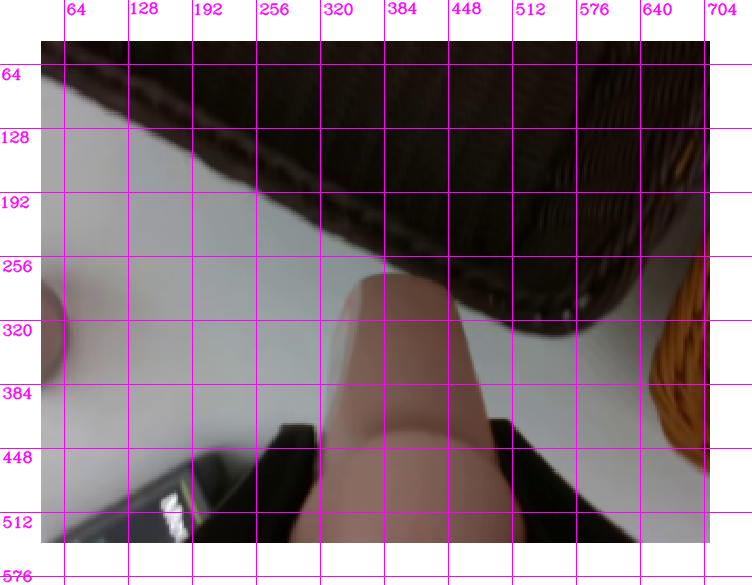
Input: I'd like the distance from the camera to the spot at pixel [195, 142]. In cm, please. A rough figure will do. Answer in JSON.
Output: {"result_cm": 22}
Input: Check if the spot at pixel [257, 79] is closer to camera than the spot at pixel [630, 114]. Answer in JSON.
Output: {"result": false}
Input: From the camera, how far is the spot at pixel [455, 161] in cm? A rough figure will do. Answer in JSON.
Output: {"result_cm": 32}
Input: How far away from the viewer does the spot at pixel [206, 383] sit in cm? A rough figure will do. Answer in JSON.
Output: {"result_cm": 33}
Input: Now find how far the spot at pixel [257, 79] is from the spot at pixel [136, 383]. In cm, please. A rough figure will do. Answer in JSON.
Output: {"result_cm": 17}
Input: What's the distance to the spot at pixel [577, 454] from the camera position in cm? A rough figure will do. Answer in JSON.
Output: {"result_cm": 32}
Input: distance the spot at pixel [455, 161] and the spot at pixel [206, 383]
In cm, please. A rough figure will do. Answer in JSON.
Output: {"result_cm": 17}
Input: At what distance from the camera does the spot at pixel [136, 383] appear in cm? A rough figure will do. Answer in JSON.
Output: {"result_cm": 33}
